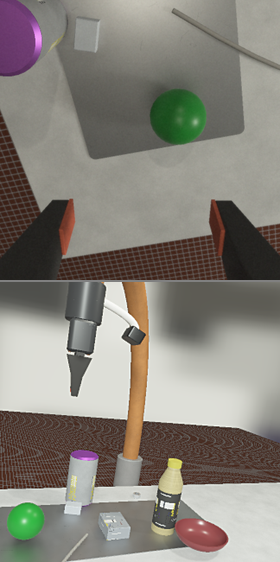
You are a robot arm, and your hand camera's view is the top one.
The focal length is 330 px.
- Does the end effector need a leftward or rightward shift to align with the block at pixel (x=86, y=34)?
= left
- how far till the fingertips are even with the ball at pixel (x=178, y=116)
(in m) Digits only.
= 0.213
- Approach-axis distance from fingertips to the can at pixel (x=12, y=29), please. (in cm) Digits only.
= 15.0
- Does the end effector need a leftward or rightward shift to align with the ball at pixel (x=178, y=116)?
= right
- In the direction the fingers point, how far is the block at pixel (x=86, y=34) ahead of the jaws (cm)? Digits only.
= 25.4
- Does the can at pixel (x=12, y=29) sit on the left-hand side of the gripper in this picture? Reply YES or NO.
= YES
